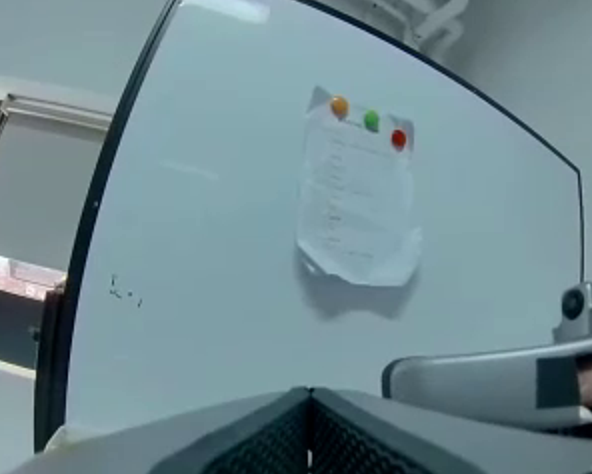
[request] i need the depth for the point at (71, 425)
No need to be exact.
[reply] 292 mm.
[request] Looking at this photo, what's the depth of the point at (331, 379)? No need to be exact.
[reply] 411 mm.
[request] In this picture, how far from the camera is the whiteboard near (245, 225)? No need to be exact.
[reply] 392 mm.
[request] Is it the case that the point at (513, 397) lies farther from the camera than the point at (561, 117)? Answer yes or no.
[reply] No.
